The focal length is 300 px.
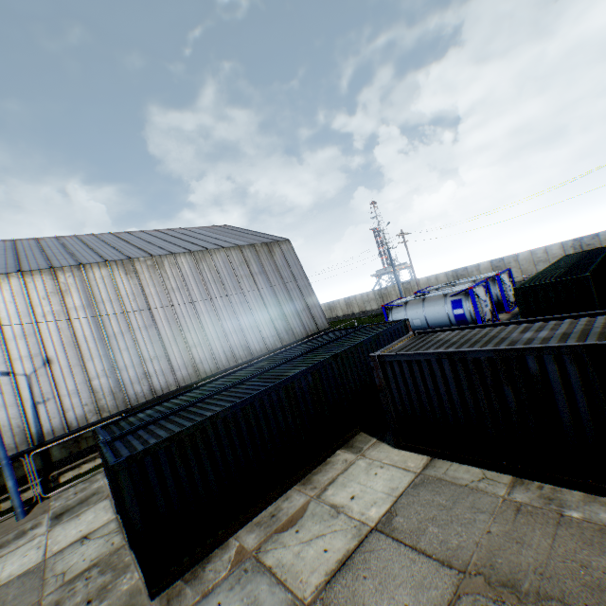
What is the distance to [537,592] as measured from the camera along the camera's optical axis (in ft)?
15.0

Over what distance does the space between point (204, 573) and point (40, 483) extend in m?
11.4

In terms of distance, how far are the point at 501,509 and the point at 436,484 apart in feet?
4.84

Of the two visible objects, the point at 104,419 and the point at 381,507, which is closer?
the point at 381,507

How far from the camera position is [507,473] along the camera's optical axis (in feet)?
23.0

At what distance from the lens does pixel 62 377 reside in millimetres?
16703

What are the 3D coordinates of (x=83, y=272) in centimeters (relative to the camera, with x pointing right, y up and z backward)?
(-1389, 195, -1920)

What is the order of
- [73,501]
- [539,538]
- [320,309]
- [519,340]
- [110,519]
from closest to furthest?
[539,538] → [519,340] → [110,519] → [73,501] → [320,309]

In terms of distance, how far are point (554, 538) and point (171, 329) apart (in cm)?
2068

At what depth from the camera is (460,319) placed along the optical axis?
1992 cm

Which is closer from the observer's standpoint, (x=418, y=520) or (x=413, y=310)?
(x=418, y=520)

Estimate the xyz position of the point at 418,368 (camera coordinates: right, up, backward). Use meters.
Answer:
(3.14, -1.78, -8.20)

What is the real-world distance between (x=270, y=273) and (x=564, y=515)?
951 inches

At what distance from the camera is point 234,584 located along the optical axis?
6.24 meters

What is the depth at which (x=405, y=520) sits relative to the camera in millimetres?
6586

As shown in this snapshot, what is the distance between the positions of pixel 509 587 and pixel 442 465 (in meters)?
3.28

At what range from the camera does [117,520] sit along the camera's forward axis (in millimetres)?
9961

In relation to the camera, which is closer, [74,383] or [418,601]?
[418,601]

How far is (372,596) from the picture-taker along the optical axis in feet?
17.1

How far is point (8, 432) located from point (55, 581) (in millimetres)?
10534

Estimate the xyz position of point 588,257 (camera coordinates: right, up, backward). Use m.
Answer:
(16.61, 2.67, -17.62)

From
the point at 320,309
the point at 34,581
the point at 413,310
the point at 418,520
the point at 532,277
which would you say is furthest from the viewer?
the point at 320,309

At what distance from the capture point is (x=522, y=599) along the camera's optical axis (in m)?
4.53
